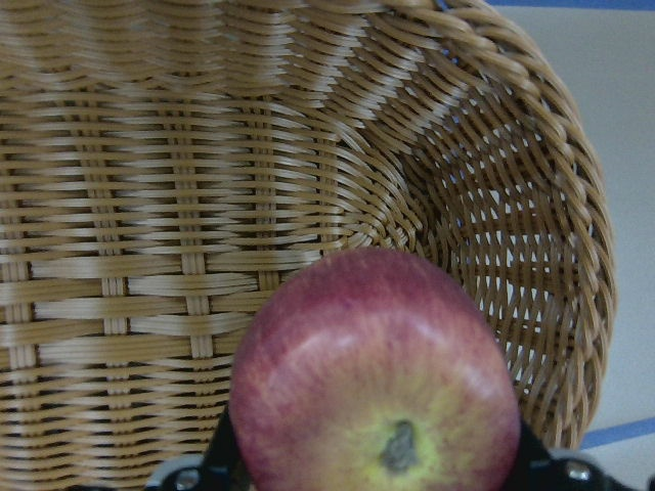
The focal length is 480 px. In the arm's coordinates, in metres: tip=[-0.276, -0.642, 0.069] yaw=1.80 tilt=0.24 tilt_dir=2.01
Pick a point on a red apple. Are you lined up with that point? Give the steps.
Red apple: pixel (373, 378)
Where the gripper would land: (325, 364)
Error right in the image: about -0.015 m, after correcting for the viewing angle (in raw pixels, the point is right of the landing spot)
Error up in the image: about 0.032 m, after correcting for the viewing angle (in raw pixels, the point is below the landing spot)
Image right, in the arm's axes = (cos(yaw), sin(yaw)) = (cos(1.80), sin(1.80)) = (-0.227, 0.974)
Image up, in the arm's axes = (-sin(yaw), cos(yaw)) = (-0.974, -0.227)
Move = error right * image right + error up * image up = -0.015 * (-0.227, 0.974) + 0.032 * (-0.974, -0.227) = (-0.028, -0.022) m
New position = tip + move = (-0.276, -0.642) + (-0.028, -0.022) = (-0.304, -0.664) m
Distance to move = sqrt((-0.028)^2 + (-0.022)^2) = 0.036 m
Lined up (within 0.02 m)? 0.036 >= 0.02, so no
